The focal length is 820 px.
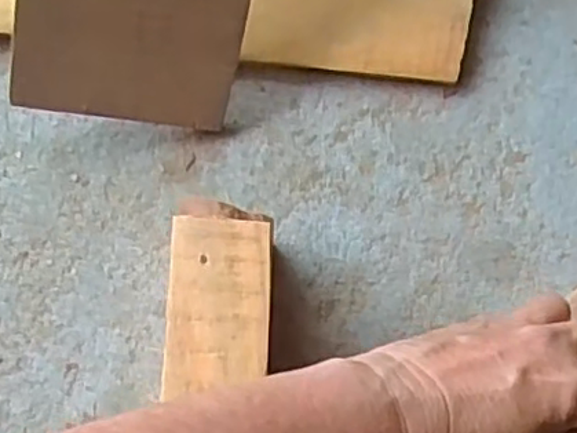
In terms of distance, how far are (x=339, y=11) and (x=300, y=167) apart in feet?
0.323

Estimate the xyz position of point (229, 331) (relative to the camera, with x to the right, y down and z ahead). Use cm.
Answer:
(-2.9, 5.7, 39.3)

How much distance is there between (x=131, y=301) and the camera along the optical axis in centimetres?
47.5

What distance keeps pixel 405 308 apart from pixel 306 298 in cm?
5.9

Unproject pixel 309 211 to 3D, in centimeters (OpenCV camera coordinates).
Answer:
(1.2, -0.1, 49.6)

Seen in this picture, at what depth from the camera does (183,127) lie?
49.7 cm

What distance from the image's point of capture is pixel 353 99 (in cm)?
52.0

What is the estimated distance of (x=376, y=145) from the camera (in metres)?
0.512

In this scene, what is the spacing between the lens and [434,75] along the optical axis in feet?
1.694

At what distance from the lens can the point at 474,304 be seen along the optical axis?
0.485 m

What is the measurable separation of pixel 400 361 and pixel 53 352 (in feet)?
0.749

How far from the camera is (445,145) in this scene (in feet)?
1.687

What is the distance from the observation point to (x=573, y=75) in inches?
21.03

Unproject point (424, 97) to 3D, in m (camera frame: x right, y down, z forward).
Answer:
(0.084, -0.072, 0.523)

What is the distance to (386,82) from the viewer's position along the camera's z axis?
525mm
